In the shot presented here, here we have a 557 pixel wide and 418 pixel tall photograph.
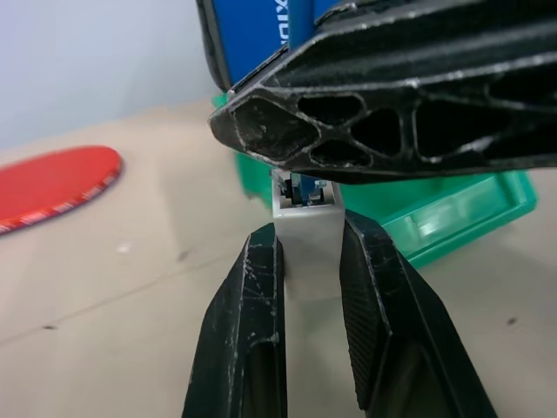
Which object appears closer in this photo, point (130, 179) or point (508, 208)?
point (508, 208)

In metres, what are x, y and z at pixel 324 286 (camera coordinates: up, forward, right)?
(-0.021, 0.093, 0.012)

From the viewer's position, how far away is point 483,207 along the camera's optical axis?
0.575 ft

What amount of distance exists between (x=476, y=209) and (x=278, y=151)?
0.488 feet

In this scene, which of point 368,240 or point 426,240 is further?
point 426,240

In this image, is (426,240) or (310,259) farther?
(426,240)

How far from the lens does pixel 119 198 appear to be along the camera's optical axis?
332 millimetres

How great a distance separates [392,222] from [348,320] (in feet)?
0.31

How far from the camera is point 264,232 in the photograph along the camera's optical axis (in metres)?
0.08

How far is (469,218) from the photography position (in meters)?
0.17

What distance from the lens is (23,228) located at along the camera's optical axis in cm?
30.5

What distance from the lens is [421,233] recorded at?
6.43 inches

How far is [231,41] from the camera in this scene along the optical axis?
38.7cm

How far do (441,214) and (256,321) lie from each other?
0.451 ft

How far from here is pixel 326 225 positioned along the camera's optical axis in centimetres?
8.1

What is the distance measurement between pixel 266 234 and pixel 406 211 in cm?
10.4

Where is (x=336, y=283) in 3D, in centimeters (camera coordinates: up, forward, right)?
(-2.0, 9.2, 1.6)

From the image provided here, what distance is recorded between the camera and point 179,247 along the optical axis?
0.25 metres

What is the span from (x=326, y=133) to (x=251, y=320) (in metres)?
0.04

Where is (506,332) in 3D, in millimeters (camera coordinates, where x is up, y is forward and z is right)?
(-54, 149, 100)

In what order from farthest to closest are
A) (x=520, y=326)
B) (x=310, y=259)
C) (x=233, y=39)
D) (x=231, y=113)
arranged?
(x=233, y=39)
(x=520, y=326)
(x=310, y=259)
(x=231, y=113)

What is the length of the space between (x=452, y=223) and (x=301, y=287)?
111 millimetres

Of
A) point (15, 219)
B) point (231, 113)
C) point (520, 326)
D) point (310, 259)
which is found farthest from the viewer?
point (15, 219)
